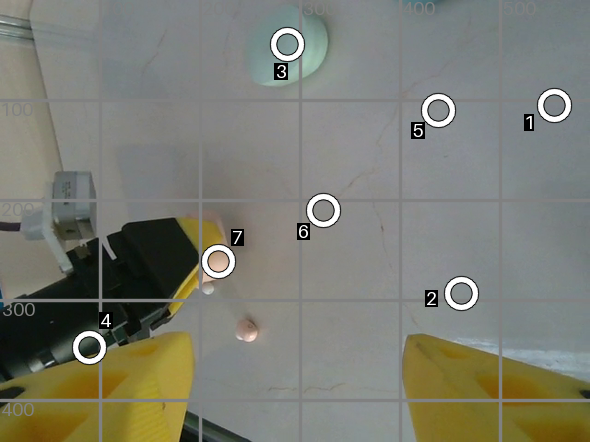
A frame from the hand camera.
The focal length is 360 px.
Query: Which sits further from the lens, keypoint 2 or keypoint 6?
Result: keypoint 6
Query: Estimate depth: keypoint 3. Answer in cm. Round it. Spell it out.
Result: twenty-one centimetres
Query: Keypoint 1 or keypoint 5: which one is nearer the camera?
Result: keypoint 1
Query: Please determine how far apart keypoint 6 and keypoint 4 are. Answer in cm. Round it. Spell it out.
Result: seventeen centimetres
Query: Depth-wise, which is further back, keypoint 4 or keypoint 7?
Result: keypoint 7
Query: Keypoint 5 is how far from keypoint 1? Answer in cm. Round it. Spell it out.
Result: five centimetres
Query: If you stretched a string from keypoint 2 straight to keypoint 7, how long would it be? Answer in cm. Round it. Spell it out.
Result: eighteen centimetres
